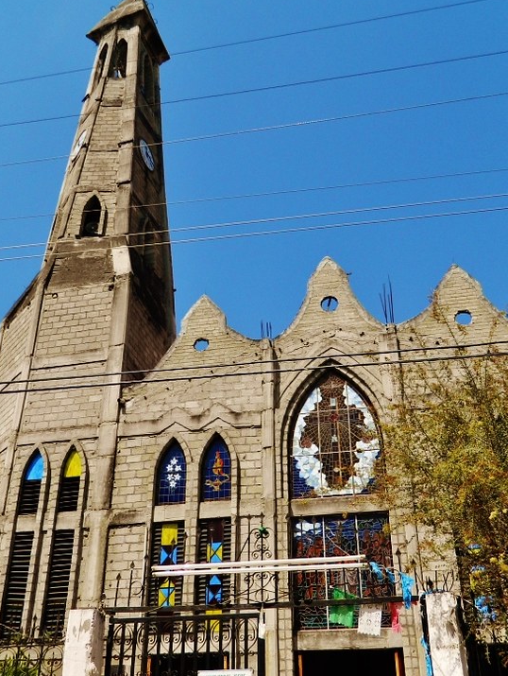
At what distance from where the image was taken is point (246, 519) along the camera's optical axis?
16460 millimetres

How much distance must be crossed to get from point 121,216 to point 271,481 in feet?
35.8

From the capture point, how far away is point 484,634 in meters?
13.8

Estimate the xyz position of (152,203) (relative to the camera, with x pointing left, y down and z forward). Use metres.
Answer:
(3.72, -4.91, 25.04)

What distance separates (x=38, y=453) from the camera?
1856cm

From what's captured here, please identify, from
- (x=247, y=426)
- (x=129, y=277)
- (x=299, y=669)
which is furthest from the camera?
(x=129, y=277)

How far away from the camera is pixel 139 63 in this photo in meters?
28.2

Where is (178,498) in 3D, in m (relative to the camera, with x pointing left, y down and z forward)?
(1.92, 4.11, 17.27)

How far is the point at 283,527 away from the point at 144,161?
50.4 feet

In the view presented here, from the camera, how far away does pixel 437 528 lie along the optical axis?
1091 centimetres

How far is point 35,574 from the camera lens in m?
16.8

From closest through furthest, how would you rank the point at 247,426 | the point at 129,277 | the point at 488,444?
the point at 488,444 → the point at 247,426 → the point at 129,277

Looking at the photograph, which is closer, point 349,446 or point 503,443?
point 503,443

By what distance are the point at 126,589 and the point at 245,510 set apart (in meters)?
3.35

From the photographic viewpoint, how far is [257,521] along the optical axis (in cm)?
1636

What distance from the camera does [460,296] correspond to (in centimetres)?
1871

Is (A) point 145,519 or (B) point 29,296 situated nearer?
(A) point 145,519

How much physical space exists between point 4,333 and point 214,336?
25.3 feet

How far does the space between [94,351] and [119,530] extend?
213 inches

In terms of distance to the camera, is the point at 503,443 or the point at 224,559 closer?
the point at 503,443

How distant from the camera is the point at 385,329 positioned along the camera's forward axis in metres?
18.3

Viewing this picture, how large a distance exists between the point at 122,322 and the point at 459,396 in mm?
11061

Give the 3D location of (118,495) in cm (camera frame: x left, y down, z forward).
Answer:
(349, 408, 1746)
